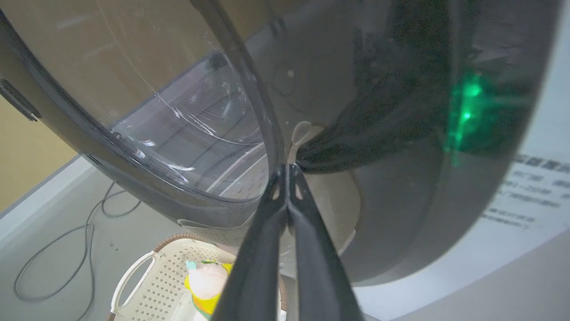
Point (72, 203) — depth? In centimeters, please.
79.9 cm

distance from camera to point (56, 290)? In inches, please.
22.9 in

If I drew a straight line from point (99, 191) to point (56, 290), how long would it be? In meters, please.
0.352 m

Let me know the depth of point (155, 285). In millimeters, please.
454 mm

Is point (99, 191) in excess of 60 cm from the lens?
Yes

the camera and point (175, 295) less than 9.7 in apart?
No

